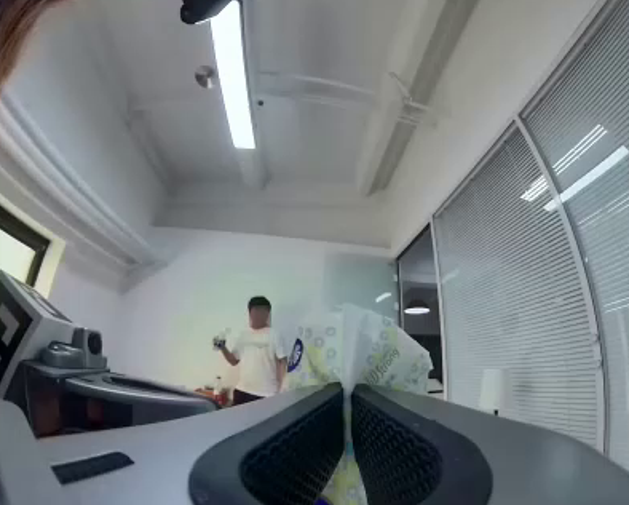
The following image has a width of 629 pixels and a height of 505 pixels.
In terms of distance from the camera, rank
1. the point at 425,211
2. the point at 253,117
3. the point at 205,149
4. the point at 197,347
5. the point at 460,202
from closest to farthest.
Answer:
the point at 460,202
the point at 253,117
the point at 425,211
the point at 197,347
the point at 205,149

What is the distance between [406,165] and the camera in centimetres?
253.5

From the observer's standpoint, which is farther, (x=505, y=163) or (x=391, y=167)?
(x=391, y=167)

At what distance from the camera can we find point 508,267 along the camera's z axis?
1036mm

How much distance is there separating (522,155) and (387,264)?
1876 mm

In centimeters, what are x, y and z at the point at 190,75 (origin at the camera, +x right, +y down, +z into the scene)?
(-117.0, -161.2, 186.3)

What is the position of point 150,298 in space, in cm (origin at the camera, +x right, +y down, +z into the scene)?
(-187.7, 49.1, 249.6)

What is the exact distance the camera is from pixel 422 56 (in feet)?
4.925

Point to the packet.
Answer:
[355, 344]

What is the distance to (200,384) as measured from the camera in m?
2.197

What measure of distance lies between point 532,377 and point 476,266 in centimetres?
75.1

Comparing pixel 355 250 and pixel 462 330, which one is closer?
pixel 462 330

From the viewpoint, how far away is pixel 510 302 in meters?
0.994

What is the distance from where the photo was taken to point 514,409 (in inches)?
31.40

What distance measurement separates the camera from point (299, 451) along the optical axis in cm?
7.0

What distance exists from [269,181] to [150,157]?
1500 mm

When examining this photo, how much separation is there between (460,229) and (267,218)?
2.198m

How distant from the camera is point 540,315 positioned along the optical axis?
78.6 cm
